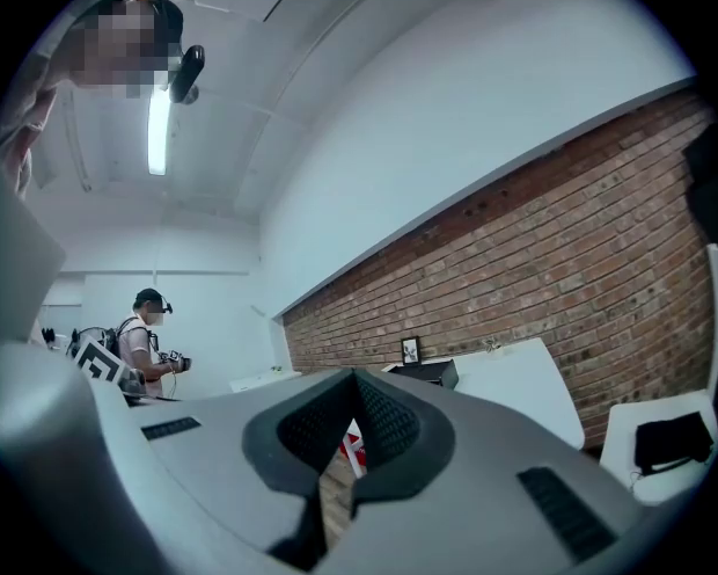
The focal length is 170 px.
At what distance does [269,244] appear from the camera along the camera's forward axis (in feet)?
7.07

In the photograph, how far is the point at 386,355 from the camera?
3.479 ft

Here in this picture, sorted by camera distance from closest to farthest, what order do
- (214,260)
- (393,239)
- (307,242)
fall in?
1. (393,239)
2. (307,242)
3. (214,260)

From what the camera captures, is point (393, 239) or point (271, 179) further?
point (271, 179)

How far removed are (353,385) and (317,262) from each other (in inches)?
50.84

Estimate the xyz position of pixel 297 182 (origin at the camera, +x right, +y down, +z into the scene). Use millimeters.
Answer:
(-648, -1100, 1613)

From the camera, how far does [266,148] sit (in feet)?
5.12

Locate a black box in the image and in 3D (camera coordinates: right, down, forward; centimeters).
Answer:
(429, 373), at (21.7, 26.7, 49.0)

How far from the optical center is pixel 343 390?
0.09m

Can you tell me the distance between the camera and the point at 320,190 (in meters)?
1.30

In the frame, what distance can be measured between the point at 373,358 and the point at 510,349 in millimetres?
806

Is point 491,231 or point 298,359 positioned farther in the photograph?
point 298,359

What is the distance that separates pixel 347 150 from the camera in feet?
3.50

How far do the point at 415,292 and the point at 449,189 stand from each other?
535 mm

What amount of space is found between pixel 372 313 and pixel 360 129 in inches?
50.63

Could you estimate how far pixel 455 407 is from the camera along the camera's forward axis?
6.2 centimetres

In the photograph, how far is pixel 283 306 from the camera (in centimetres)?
183.4

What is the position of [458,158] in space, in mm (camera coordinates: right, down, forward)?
(428, -556, 592)

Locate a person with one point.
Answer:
(145, 339)
